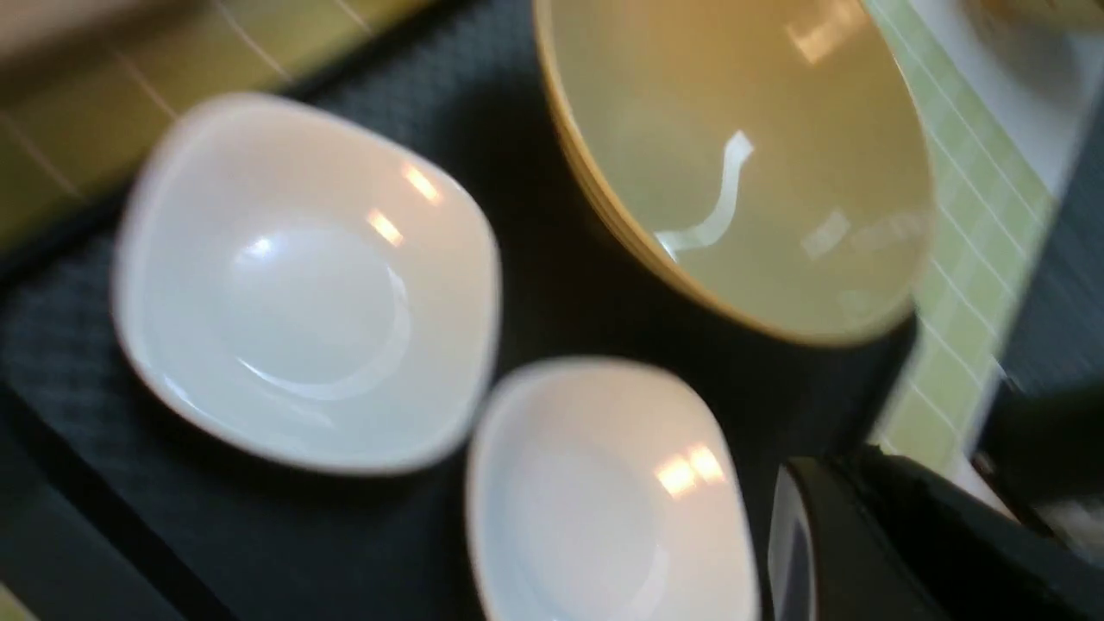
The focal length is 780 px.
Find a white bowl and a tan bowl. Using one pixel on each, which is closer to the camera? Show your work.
White bowl: at (304, 285), depth ≈ 30.5 cm
Tan bowl: at (737, 123), depth ≈ 44.4 cm
Compare the depths: 30.5 < 44.4
Closer: white bowl
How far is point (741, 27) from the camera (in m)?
0.431
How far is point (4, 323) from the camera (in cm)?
25.7
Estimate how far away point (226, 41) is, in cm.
33.1
